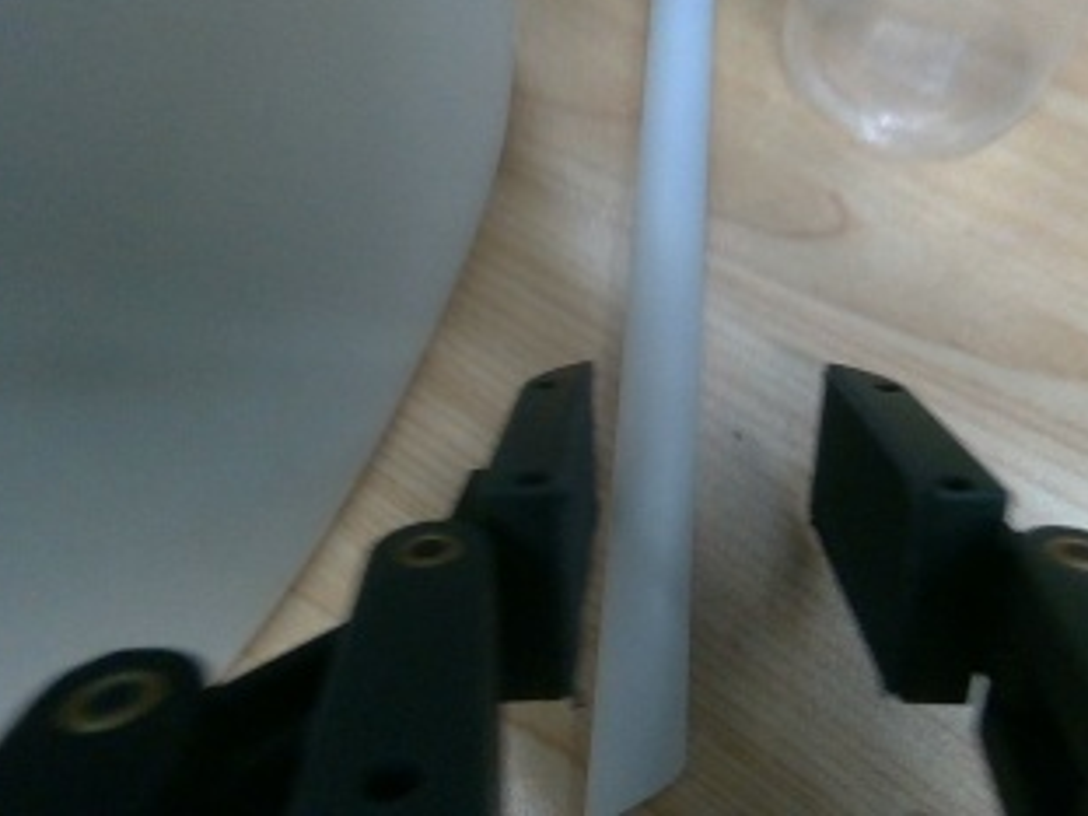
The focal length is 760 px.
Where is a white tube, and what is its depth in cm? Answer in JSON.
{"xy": [641, 698], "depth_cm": 10.1}
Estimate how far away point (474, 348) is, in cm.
12.7
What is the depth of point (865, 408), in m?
0.085
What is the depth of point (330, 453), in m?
0.106
